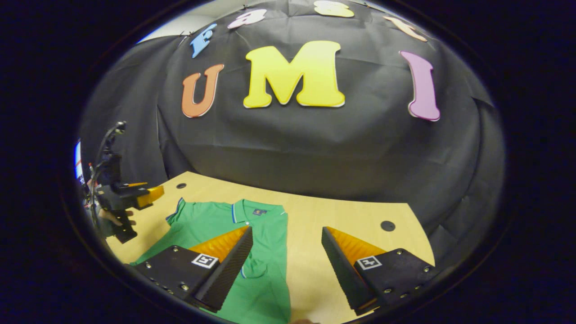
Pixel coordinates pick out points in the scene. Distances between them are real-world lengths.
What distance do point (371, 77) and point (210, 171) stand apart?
80.5 cm

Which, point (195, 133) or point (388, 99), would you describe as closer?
point (388, 99)

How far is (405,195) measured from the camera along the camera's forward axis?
16.34 inches

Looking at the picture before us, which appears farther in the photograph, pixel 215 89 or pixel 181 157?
pixel 181 157

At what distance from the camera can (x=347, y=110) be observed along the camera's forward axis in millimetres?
378

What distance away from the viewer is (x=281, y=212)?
420 mm

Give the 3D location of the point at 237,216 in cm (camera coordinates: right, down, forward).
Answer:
(-15.9, 17.5, 39.3)

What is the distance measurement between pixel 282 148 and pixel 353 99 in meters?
0.295

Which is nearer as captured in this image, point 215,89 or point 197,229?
point 197,229

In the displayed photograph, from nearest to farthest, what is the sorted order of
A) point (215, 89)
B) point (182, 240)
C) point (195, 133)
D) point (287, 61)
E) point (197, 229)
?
point (182, 240)
point (197, 229)
point (287, 61)
point (215, 89)
point (195, 133)

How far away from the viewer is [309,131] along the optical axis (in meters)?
0.437

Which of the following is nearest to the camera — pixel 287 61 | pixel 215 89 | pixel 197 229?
pixel 197 229

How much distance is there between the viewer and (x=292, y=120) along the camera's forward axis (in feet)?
1.453

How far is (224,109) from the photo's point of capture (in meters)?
0.500

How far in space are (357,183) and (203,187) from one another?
62.9cm

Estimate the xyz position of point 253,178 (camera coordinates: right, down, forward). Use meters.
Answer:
(-0.149, 0.061, 0.579)

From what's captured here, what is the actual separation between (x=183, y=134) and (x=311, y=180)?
69.6 cm

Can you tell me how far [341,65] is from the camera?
1.073 ft

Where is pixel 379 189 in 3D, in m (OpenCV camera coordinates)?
(0.324, 0.096, 0.443)

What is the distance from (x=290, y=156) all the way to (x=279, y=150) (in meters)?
0.046

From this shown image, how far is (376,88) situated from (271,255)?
585 mm

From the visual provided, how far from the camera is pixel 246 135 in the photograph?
510 millimetres

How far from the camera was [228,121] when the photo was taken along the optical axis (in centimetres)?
51.2
